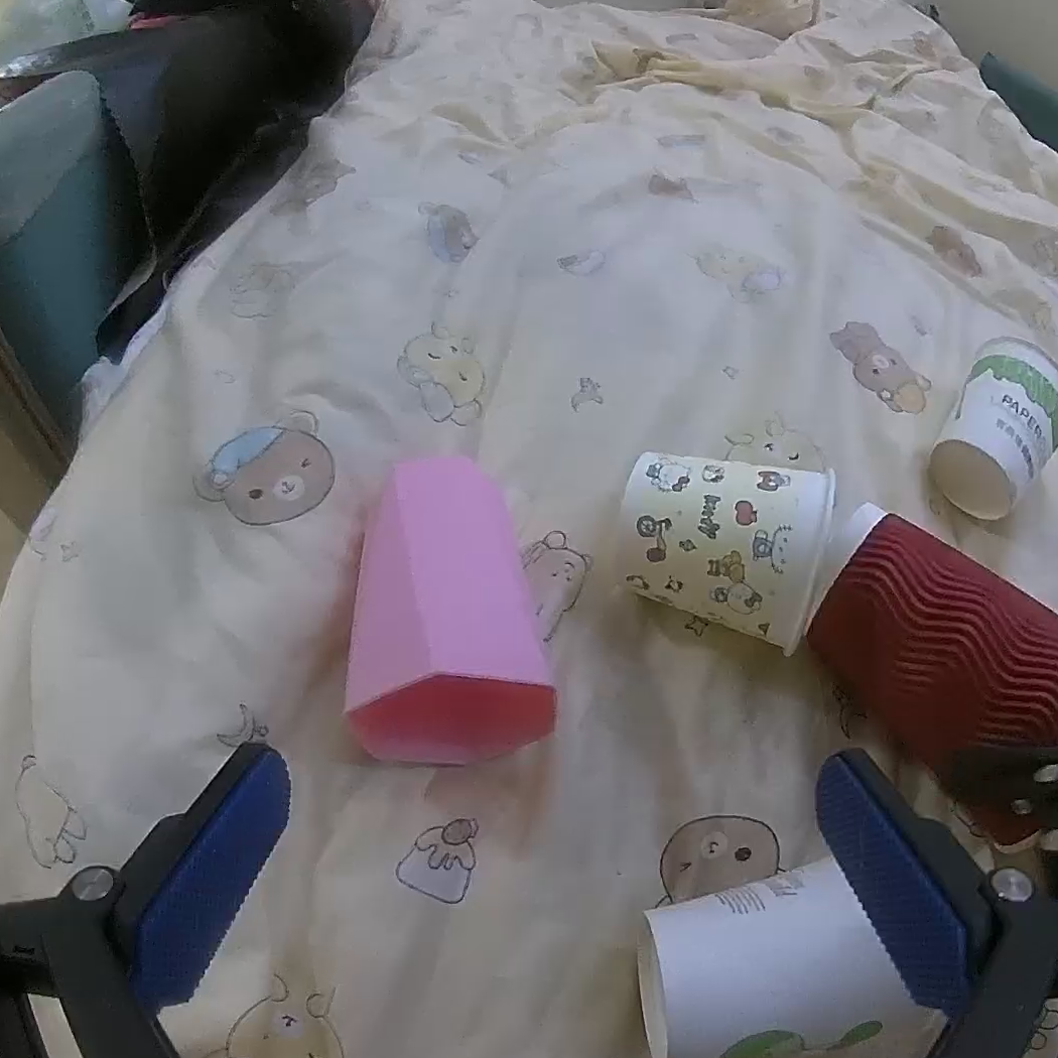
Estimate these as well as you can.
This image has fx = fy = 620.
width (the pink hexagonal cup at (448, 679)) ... 0.055 m.
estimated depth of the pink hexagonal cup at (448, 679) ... 0.158 m.
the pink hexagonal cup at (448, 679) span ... 0.106 m.
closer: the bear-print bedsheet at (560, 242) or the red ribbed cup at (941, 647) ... The red ribbed cup.
